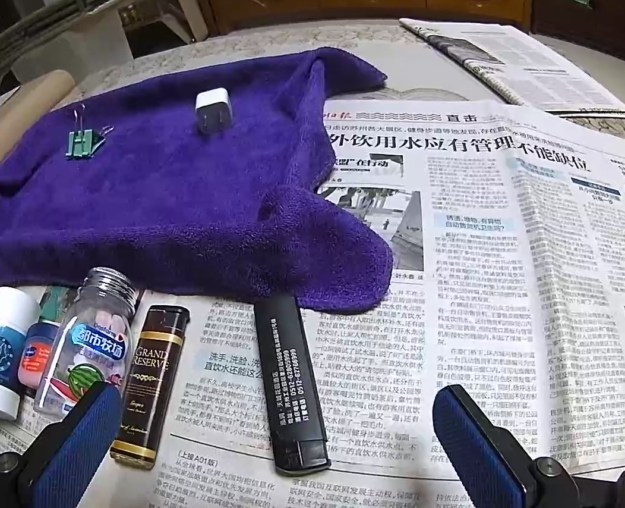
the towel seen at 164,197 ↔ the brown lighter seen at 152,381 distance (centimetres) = 13.3
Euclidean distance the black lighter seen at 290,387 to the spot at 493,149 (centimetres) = 20.8
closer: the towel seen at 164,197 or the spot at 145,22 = towel seen at 164,197
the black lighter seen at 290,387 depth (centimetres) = 13.8
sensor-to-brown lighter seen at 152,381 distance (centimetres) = 14.6
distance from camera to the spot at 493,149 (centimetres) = 23.0
